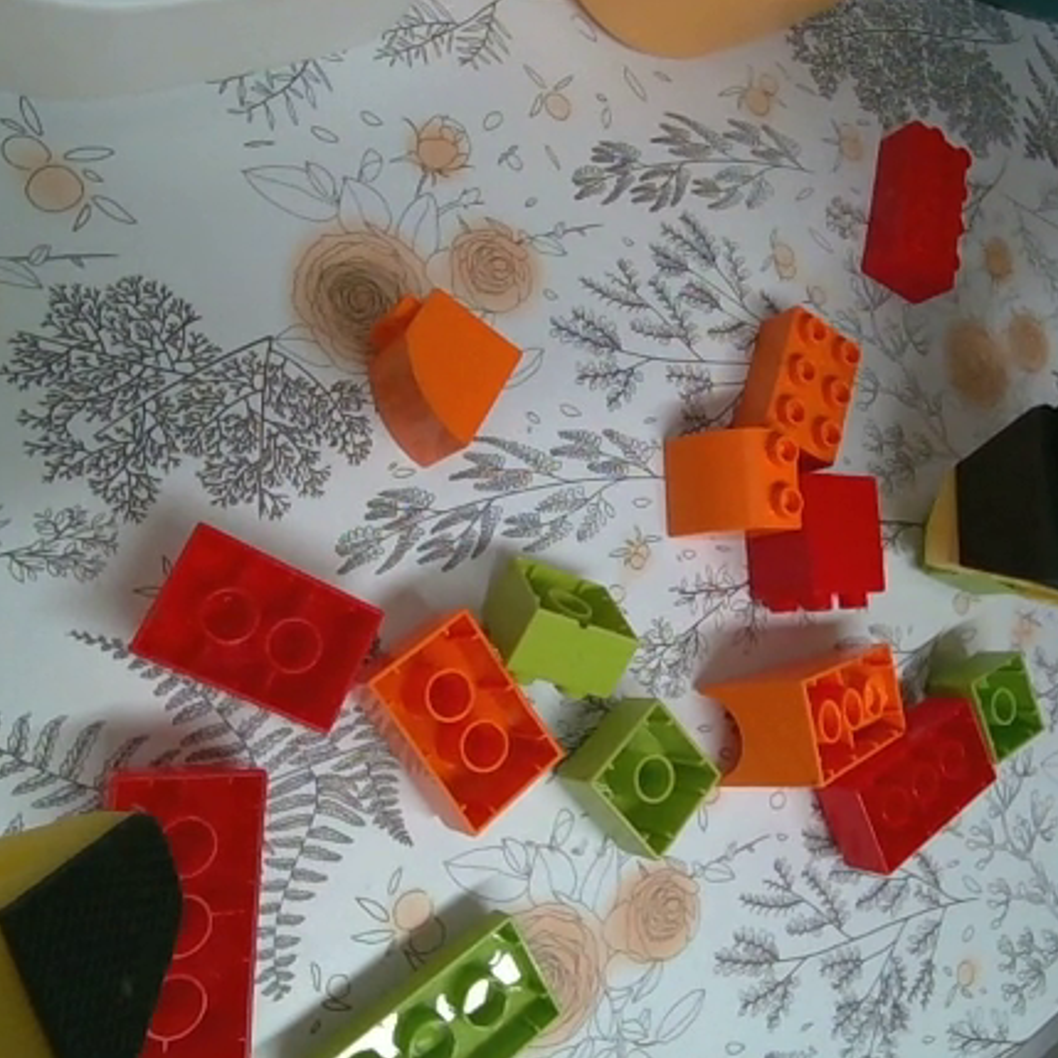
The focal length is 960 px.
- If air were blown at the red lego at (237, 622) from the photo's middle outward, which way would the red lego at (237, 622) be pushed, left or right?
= left
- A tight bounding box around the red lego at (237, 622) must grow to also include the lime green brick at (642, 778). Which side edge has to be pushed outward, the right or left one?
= right
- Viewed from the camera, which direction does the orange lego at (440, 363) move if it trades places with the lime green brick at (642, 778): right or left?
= right
